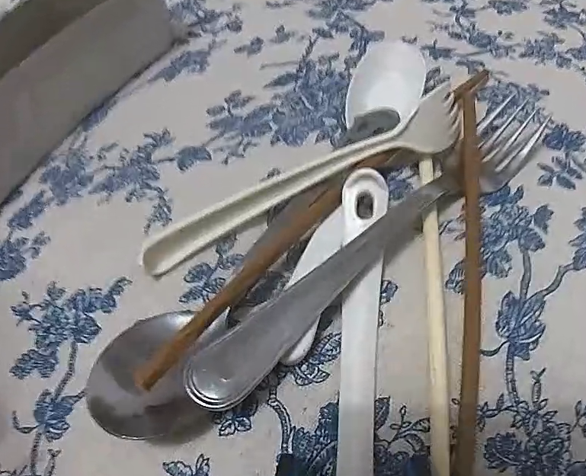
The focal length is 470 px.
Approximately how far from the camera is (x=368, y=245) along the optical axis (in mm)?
150

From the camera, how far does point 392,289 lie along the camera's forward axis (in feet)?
0.496

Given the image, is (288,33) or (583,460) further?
(288,33)

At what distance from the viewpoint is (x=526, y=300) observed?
144mm

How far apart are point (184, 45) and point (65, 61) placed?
0.082m

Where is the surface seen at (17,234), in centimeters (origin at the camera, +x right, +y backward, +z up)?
(-12.9, -19.6, 1.0)

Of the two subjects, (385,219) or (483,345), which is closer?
(483,345)

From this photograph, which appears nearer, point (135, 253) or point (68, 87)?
point (135, 253)

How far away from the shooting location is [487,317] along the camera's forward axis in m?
0.141

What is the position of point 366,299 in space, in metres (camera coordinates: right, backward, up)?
(0.023, -0.145, -0.019)

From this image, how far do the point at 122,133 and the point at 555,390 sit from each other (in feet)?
0.720

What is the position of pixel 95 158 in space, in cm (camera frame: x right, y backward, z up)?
(-9.7, -21.6, 4.4)

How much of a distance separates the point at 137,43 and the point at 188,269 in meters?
0.159

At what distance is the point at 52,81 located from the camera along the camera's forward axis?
0.690ft

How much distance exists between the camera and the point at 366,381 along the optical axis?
0.425 feet

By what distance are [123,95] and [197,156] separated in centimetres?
8.4

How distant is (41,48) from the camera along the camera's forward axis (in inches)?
7.69

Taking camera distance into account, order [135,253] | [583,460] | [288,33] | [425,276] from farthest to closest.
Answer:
1. [288,33]
2. [135,253]
3. [425,276]
4. [583,460]

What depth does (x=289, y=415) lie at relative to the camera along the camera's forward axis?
130 millimetres

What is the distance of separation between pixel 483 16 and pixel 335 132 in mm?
159

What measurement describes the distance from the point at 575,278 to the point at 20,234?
0.234m

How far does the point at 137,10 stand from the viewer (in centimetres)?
23.5

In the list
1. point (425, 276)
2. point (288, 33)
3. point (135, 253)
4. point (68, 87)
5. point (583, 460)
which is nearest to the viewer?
point (583, 460)
